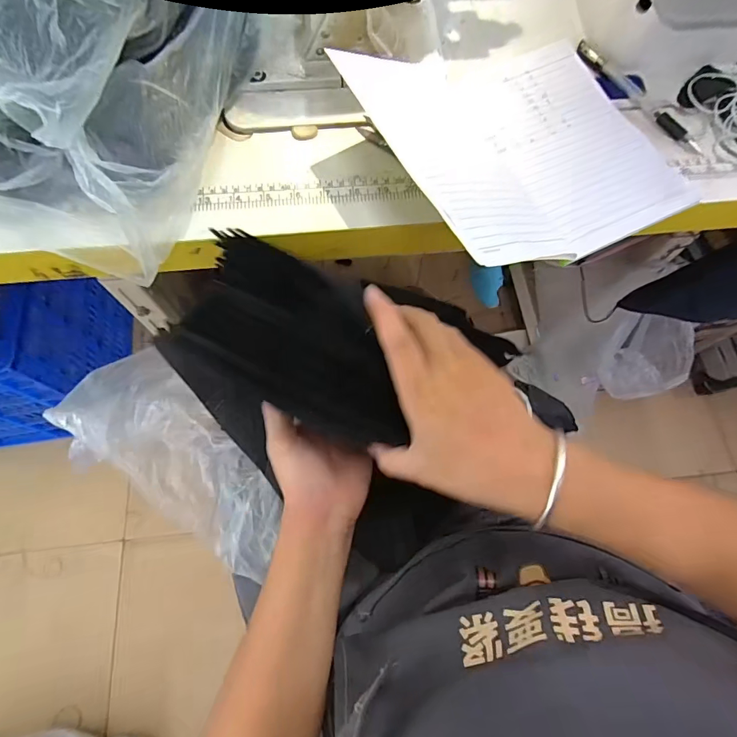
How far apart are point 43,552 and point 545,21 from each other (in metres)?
1.258

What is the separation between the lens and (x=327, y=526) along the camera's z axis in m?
0.286

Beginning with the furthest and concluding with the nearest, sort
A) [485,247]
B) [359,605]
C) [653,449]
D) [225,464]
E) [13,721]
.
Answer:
1. [653,449]
2. [13,721]
3. [225,464]
4. [359,605]
5. [485,247]

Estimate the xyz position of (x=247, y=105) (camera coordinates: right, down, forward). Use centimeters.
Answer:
(-11.0, -23.9, 38.5)

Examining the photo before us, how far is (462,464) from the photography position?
24.2 cm

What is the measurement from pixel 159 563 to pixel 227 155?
90.8 cm

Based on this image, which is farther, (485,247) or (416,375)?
(485,247)

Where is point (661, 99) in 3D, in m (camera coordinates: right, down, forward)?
(0.282, -0.259, 0.408)

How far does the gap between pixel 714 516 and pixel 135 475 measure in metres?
0.412

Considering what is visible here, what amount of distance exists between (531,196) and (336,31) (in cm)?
22.2

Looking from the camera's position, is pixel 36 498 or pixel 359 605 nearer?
pixel 359 605

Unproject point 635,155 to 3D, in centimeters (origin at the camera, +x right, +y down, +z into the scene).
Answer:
(23.7, -18.9, 37.6)

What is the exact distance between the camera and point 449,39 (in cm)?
41.2

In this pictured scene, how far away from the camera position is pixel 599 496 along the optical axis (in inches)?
9.37

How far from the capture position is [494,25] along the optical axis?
42.0cm

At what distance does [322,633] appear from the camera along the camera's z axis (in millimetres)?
284

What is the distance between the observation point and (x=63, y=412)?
0.365 meters

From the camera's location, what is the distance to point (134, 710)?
0.843 metres

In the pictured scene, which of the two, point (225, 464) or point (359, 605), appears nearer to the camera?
point (359, 605)

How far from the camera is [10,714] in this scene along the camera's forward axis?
0.813 m

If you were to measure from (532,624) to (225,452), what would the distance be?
283 mm

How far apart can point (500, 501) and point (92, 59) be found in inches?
14.50

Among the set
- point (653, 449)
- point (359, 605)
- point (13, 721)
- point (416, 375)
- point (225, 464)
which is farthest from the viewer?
point (653, 449)
